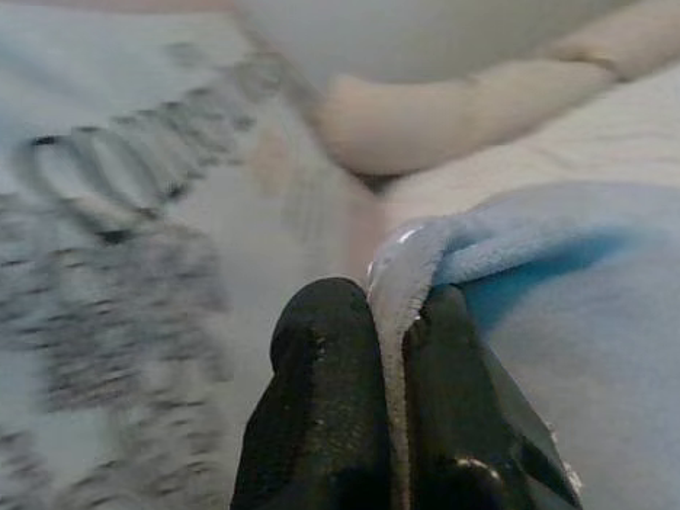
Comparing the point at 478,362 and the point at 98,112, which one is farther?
the point at 98,112

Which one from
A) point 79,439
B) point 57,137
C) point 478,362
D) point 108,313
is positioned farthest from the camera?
point 57,137

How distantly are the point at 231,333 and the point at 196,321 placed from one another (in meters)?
0.028

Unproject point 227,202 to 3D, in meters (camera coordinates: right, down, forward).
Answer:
(-0.078, -0.035, 0.412)

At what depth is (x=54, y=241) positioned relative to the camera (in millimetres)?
226

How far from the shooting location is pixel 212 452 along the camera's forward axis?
0.779ft

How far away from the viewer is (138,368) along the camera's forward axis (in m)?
0.226

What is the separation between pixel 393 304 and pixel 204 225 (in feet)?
0.953

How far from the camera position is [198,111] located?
1.557ft

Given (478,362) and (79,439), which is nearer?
(478,362)

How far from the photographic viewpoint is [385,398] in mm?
68

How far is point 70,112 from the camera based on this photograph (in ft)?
0.975

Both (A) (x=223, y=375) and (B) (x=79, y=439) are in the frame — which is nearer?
(B) (x=79, y=439)

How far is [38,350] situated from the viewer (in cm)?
18.9

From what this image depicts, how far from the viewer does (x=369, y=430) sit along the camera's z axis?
2.45 inches

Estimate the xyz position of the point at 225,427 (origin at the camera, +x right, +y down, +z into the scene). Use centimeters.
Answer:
(-4.9, 7.5, 25.5)

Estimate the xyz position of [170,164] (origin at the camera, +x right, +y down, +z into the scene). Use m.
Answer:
(-0.104, -0.055, 0.366)

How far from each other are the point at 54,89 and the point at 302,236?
0.258 m

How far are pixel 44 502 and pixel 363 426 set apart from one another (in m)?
0.137

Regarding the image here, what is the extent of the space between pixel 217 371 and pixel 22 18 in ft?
0.707

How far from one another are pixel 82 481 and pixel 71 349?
0.047 m

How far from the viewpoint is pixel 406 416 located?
0.218 ft

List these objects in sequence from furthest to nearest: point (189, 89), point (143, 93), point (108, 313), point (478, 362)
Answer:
1. point (189, 89)
2. point (143, 93)
3. point (108, 313)
4. point (478, 362)
